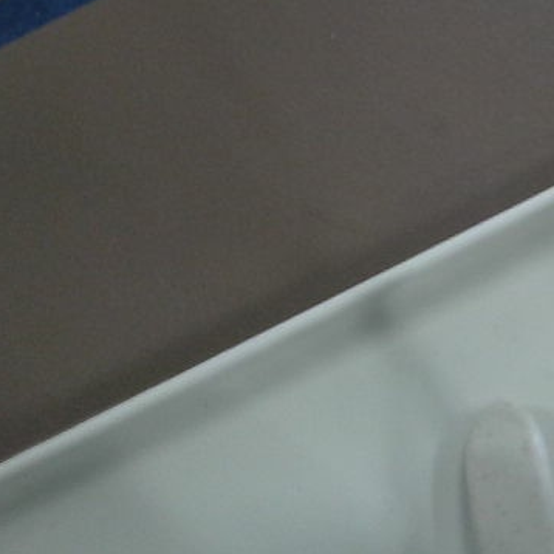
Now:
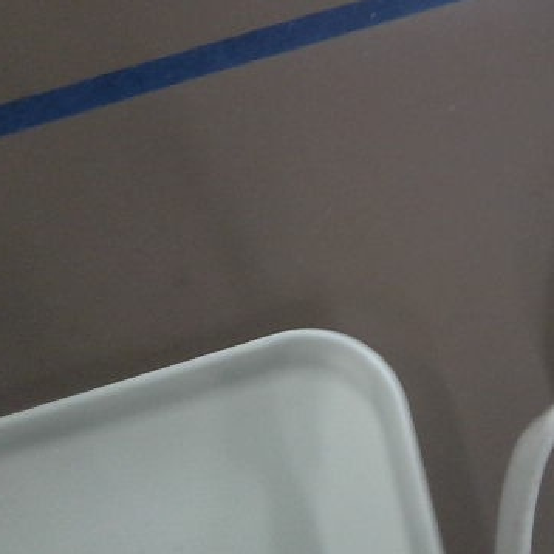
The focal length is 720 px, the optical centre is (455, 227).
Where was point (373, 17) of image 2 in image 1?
out of view
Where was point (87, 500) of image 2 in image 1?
[375, 446]
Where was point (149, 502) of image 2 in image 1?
[459, 435]
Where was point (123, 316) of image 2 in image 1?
[370, 187]
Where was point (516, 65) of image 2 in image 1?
out of view
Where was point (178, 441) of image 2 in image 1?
[482, 346]
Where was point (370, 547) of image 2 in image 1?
out of view
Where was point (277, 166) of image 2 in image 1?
out of view
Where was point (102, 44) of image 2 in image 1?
out of view
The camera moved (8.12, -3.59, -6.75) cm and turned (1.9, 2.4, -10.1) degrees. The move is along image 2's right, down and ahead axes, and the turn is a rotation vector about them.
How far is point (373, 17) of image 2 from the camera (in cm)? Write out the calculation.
Match in image 1: out of view, so can't triangulate
Depth ≈ 24.7 cm
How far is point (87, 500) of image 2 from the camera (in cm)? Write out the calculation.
Match in image 1: (375, 446)
Lens distortion: small
Without the rotation = (375, 446) rotated by (-1.9, -2.4, 10.1) degrees = (303, 453)
Parallax in x = 303 - 87 = 216 px
Pixels from centre = 303 - 455 = -152 px
Depth = (focal length * move right - pixels from centre * move ahead) / parallax = (720 * 8.12 - (-152) * (-6.75)) / 216 = (5846.4 - 1026) / 216 = 4820.4 / 216 = 22.3 cm
